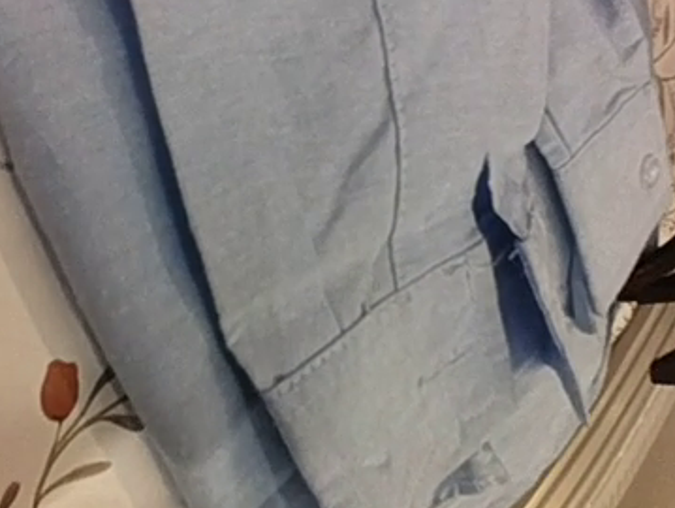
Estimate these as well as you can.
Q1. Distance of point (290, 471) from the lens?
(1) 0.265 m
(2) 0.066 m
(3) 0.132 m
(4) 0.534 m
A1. 3

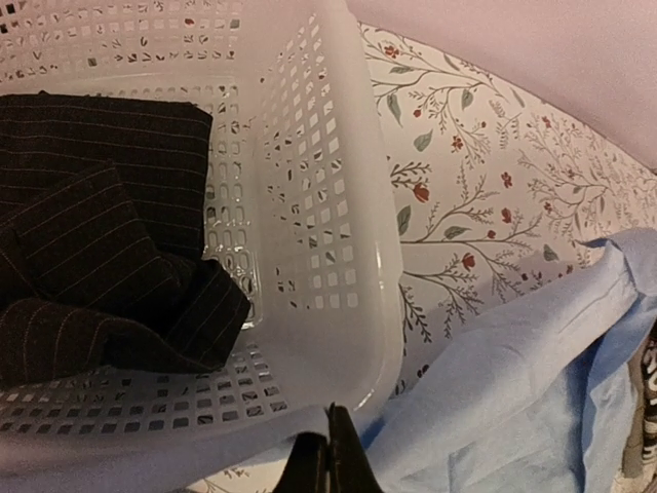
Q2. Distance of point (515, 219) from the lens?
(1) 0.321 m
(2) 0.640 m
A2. 1

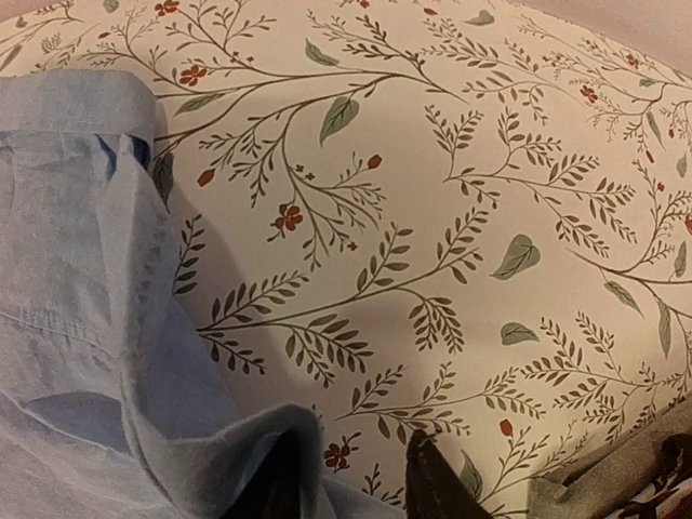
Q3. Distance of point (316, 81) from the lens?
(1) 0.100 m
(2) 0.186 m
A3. 2

